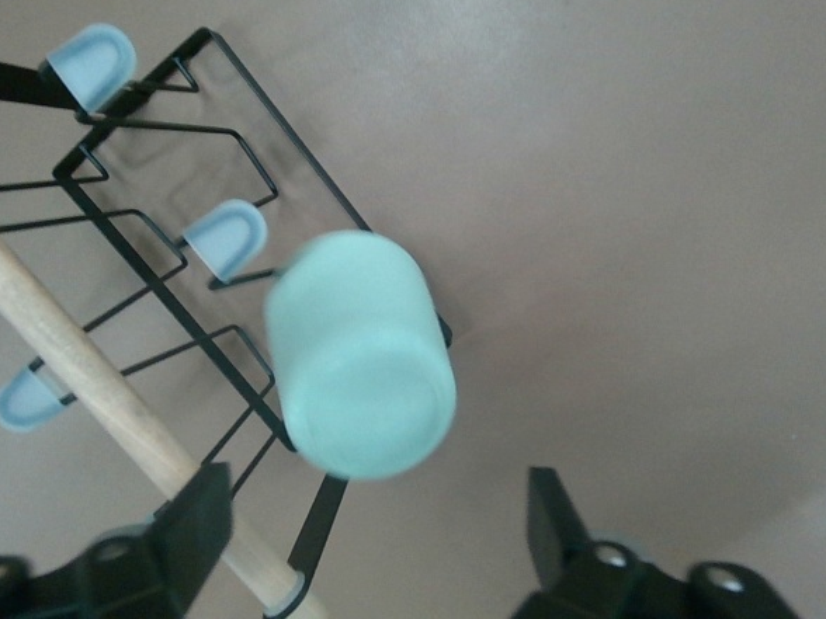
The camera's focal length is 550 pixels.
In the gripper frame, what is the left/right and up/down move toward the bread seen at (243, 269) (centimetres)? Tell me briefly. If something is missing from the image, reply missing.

missing

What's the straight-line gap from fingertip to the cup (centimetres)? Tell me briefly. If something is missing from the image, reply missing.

Looks like 4.1 cm.

